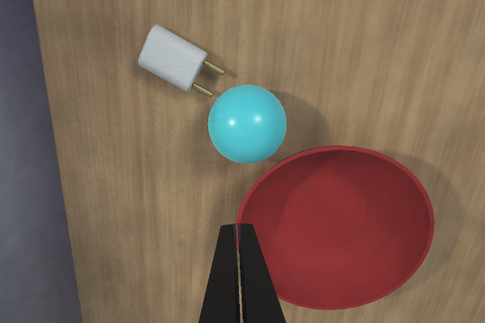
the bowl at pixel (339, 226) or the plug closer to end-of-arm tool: plug
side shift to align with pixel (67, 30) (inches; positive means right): -4.8
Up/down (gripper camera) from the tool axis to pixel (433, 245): down
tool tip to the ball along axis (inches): 4.2
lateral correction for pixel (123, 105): left
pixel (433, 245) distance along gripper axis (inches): 5.1
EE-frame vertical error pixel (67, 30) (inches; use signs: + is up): +1.8
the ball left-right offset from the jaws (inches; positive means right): +0.4
